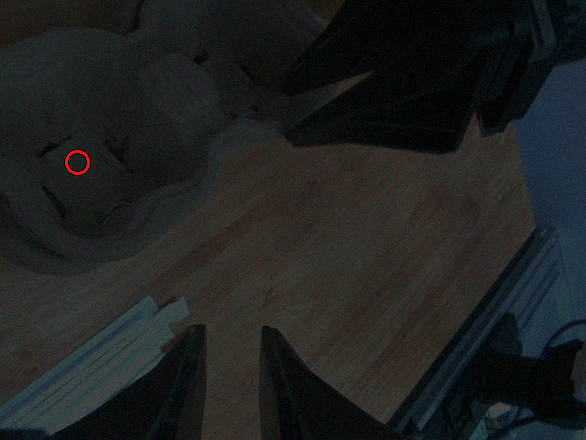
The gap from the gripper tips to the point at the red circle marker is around 6.5 in.
